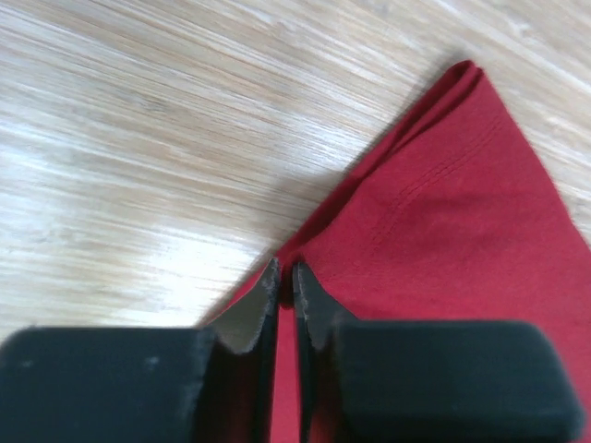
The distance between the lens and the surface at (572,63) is 17 cm.
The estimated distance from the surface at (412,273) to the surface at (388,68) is 10 cm.
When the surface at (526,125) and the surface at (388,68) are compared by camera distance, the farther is the surface at (526,125).
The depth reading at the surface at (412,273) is 19 cm.
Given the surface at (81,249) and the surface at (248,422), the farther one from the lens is the surface at (81,249).
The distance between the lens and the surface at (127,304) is 17 cm.
